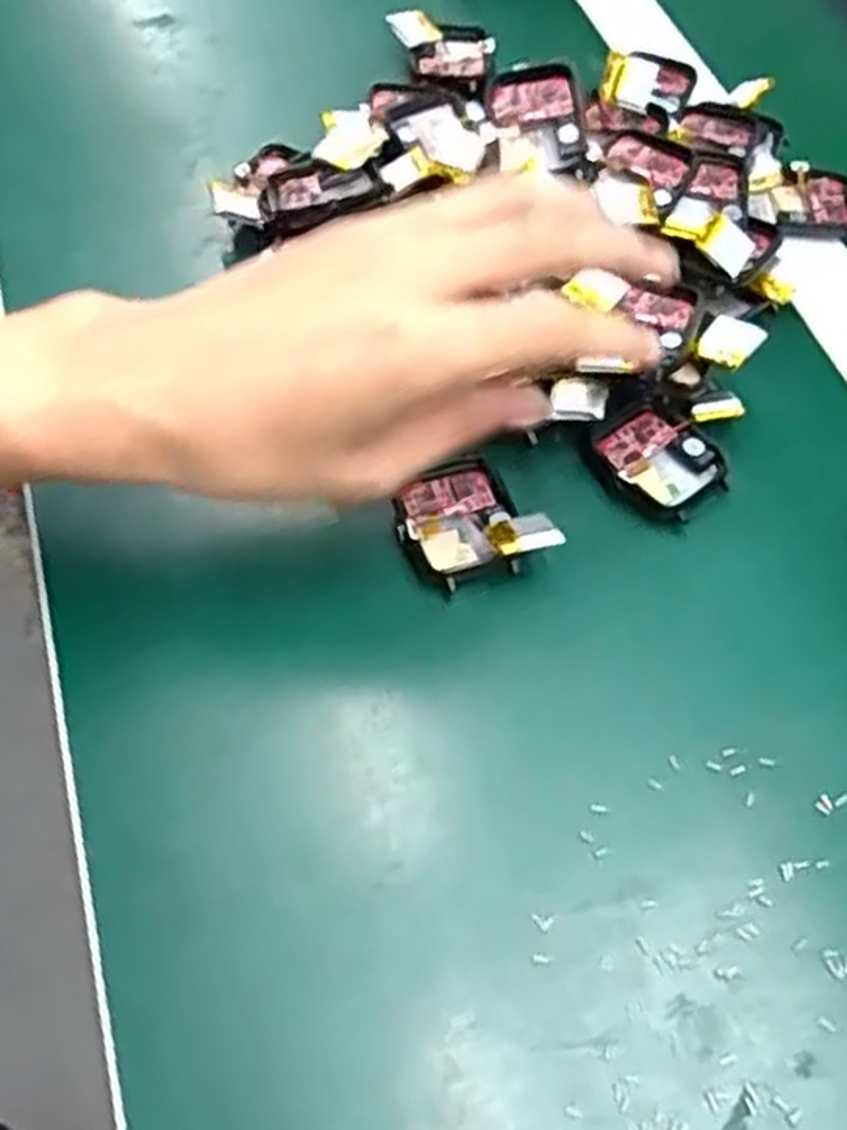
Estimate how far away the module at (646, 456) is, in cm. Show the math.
Edges: (611, 419), (684, 519)
Real size ≈ 4.3 cm
Size in the image = √((684 − 611)² + (519 − 419)²) = 124 px
Focal length ≈ 1060 px
Distance from the camera = focal length × real size ÷ size in the image = 1060 × 4.3 ÷ 124 = 36.8 cm
